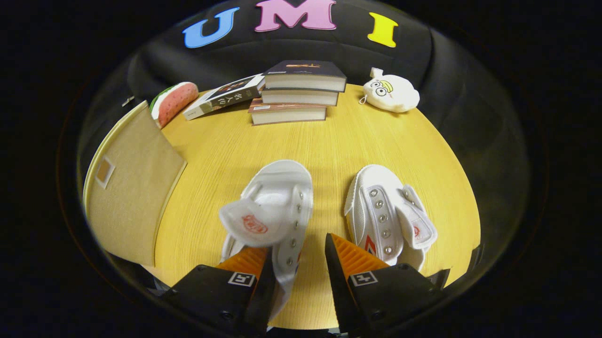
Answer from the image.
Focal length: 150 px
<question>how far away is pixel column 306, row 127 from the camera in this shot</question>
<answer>31.2 centimetres</answer>
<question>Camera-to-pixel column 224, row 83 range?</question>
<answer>56.0 centimetres</answer>
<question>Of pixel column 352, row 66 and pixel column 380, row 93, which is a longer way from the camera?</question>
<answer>Pixel column 352, row 66</answer>
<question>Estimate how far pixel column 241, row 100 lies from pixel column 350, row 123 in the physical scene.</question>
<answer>27.3 centimetres</answer>
